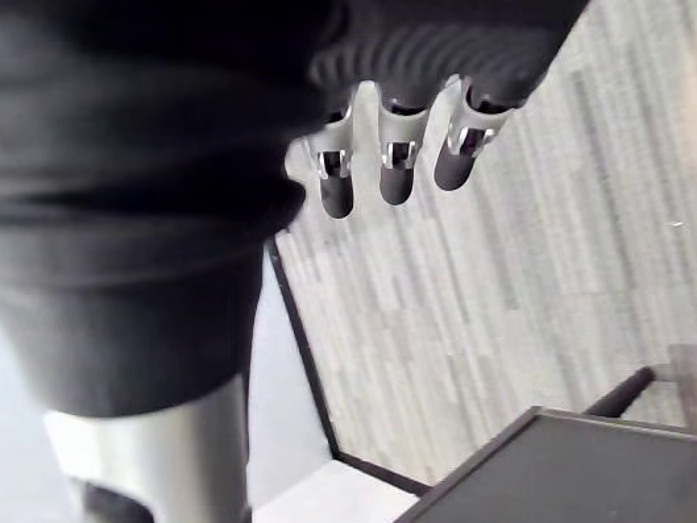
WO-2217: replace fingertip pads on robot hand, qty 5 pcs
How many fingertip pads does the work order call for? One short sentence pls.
The work order calls for 5 pcs of fingertip pads.
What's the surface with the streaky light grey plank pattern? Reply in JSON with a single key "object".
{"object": "floor"}
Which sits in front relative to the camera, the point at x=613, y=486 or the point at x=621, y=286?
point at x=613, y=486
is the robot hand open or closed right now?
Open, fingers extended
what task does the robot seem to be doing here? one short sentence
No clear task is visible; the hand is just held above the floor with nothing in its grasp.
